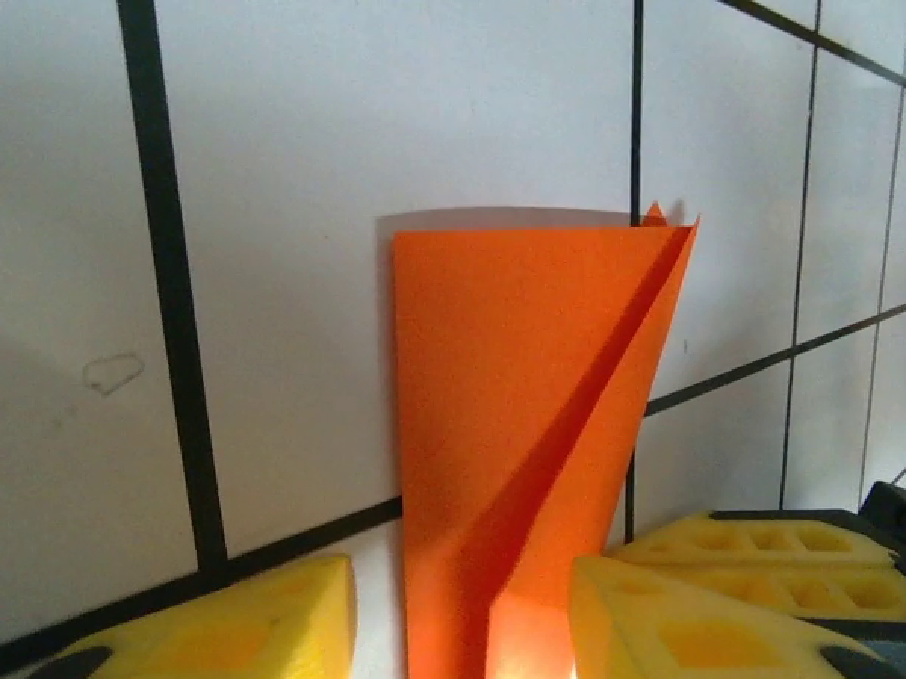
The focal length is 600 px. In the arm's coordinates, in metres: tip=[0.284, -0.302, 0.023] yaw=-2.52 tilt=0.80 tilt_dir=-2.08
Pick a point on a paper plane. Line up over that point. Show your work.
Paper plane: at (530, 424)
Spot straight below the gripper: (414, 559)
Gap right in the picture ~ 0.026 m
Gap up in the picture ~ 0.019 m
Picture right, in the arm's axes = (cos(yaw), sin(yaw)) = (cos(-2.52), sin(-2.52)) = (-0.813, -0.582)
Picture up, in the arm's axes = (-sin(yaw), cos(yaw)) = (0.582, -0.813)
Move = gap right * picture right + gap up * picture up = 0.026 * (-0.813, -0.582) + 0.019 * (0.582, -0.813) = (-0.010, -0.031) m
Goal = tip + move = (0.284, -0.302) + (-0.010, -0.031) = (0.274, -0.333) m
Length of the move = sqrt((-0.010)**2 + (-0.031)**2) = 0.033 m
Already lined up (within 0.02 m)? 0.033 >= 0.02, so no
